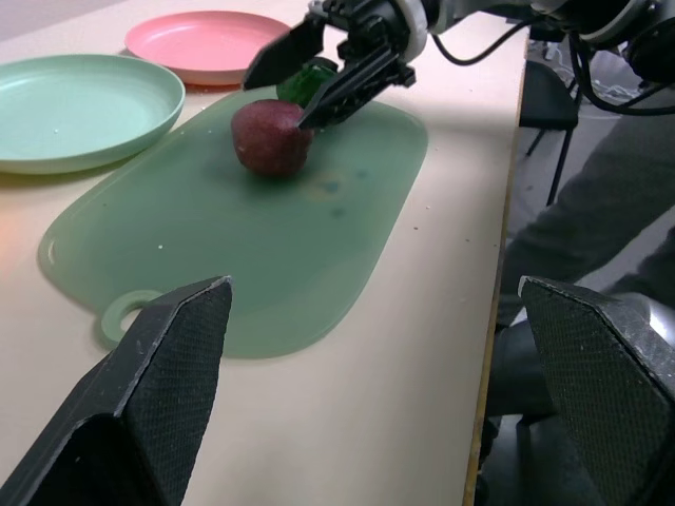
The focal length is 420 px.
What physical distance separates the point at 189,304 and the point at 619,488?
0.080m

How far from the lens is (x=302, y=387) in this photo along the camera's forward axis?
20.1 cm

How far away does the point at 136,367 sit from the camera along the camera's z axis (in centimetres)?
6.2

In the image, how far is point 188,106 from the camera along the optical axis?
1.313 ft

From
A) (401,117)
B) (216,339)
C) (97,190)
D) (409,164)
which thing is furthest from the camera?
(401,117)

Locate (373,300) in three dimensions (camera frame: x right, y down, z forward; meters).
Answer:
(0.021, 0.027, 0.243)

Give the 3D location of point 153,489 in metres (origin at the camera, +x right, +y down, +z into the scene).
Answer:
(-0.028, 0.036, 0.063)

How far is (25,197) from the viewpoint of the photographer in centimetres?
29.0

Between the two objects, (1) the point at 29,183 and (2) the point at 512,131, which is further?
(2) the point at 512,131

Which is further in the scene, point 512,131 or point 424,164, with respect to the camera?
point 512,131

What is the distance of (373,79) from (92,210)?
0.206 m

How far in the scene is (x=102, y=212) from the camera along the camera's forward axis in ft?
0.920

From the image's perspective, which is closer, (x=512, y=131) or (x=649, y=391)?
(x=649, y=391)

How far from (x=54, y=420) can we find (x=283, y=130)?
0.244 m

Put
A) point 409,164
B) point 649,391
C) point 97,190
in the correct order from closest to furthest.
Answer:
point 649,391 → point 97,190 → point 409,164

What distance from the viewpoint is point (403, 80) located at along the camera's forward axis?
280 mm

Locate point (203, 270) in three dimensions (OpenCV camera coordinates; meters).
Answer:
(-0.080, 0.009, 0.248)

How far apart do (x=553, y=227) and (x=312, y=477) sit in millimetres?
833

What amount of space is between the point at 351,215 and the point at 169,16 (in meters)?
0.415

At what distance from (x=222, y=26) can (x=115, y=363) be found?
22.84 inches

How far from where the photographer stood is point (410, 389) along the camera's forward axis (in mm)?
204

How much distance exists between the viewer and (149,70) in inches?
15.91

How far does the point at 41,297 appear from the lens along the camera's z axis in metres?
0.229
